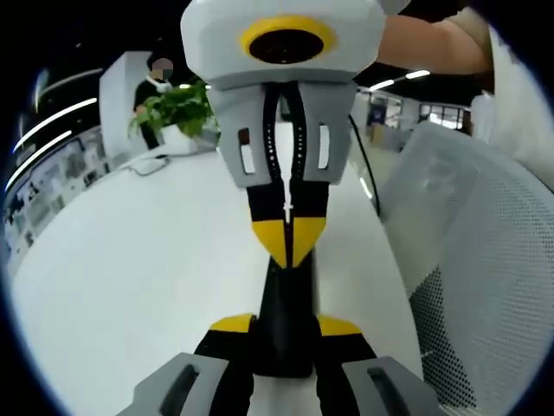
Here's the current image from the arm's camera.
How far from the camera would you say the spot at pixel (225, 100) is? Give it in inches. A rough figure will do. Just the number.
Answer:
3
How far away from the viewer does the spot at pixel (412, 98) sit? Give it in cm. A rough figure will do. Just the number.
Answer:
313
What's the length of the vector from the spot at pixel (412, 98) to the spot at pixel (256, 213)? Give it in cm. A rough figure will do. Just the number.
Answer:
561
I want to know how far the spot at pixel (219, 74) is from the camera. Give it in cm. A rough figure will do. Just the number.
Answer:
6
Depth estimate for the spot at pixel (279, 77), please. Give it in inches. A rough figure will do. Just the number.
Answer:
3
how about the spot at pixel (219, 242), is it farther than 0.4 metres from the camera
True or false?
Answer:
False.
